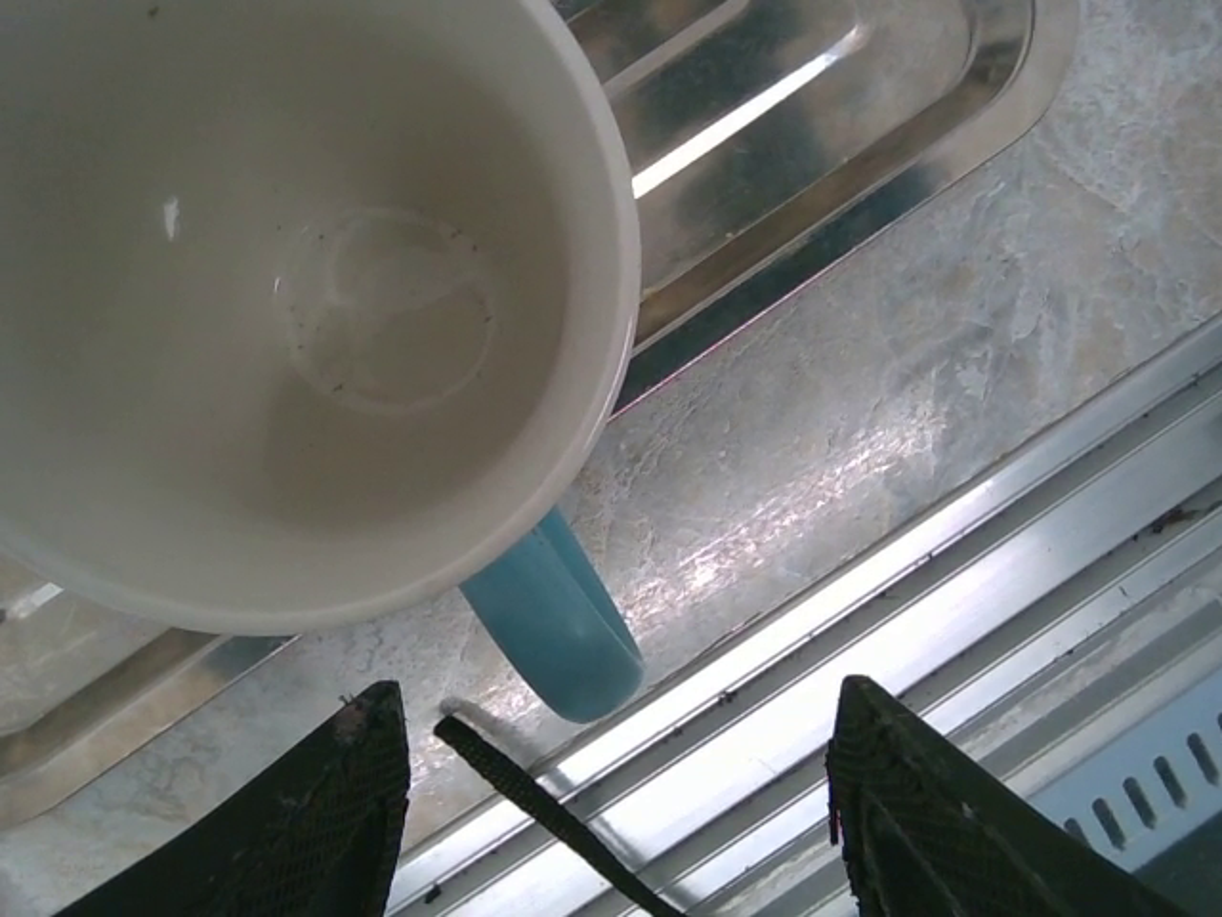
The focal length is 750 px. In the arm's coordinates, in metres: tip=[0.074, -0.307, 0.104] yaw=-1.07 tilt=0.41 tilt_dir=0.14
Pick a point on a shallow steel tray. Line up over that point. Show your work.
Shallow steel tray: pixel (860, 134)
Going straight down, the gripper lands at: (612, 700)
Error right in the picture: about 0.077 m
Error up in the picture: about 0.106 m
Picture right, in the arm's axes = (cos(yaw), sin(yaw)) = (cos(-1.07), sin(-1.07)) = (0.480, -0.877)
Picture up, in the arm's axes = (-sin(yaw), cos(yaw)) = (0.877, 0.480)
Move = error right * picture right + error up * picture up = 0.077 * (0.480, -0.877) + 0.106 * (0.877, 0.480) = (0.130, -0.017) m
Goal = tip + move = (0.074, -0.307) + (0.130, -0.017) = (0.204, -0.324) m
Length of the move = sqrt(0.130^2 + (-0.017)^2) = 0.131 m
Lined up to begin with (within 0.02 m)? 0.131 >= 0.02, so no
